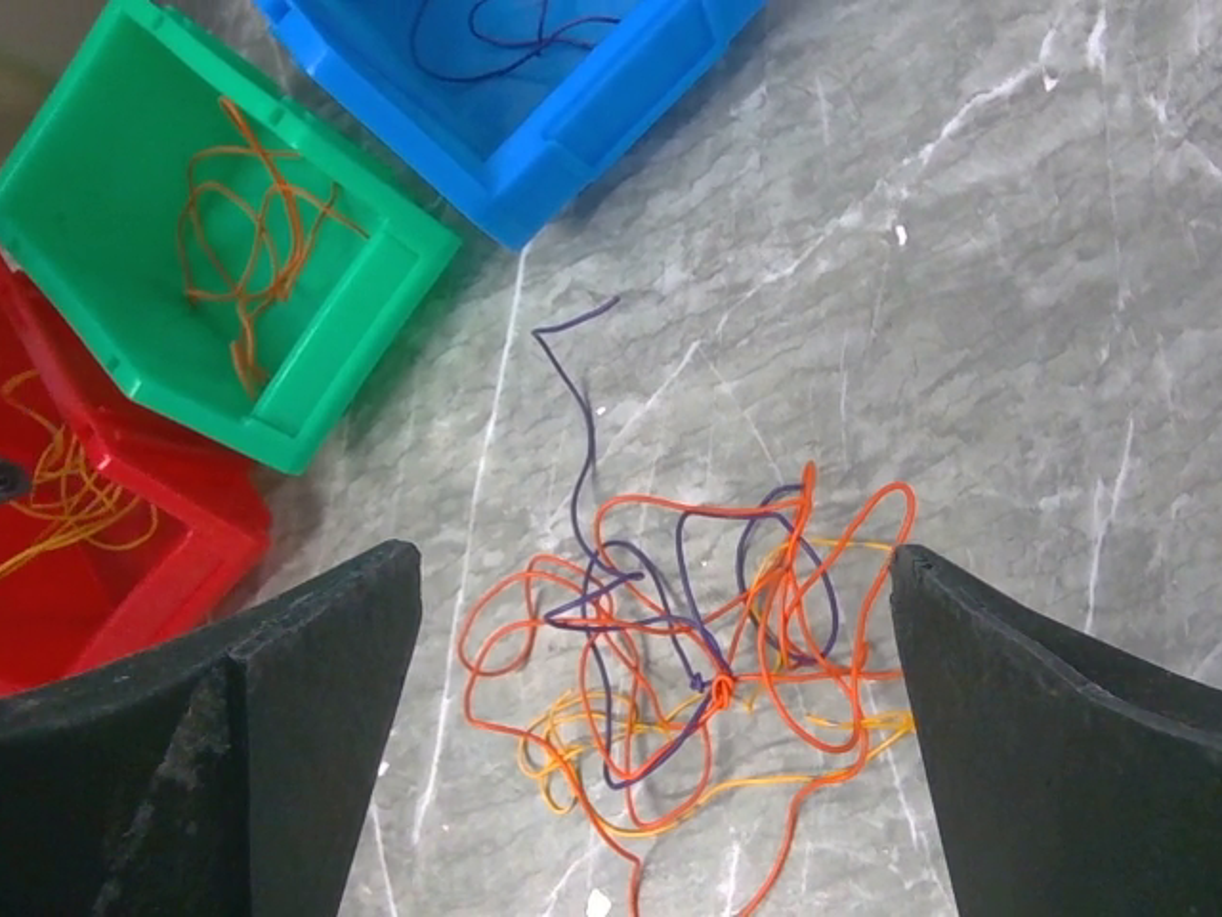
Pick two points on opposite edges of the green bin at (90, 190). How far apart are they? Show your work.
Real size: about 12.3 cm
Opposite edges: (111, 373), (298, 105)
Size in the image = sqrt((298 - 111)^2 + (373 - 105)^2) = 327 px
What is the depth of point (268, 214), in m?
0.40
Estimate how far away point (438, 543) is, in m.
0.34
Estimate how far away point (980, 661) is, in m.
0.10
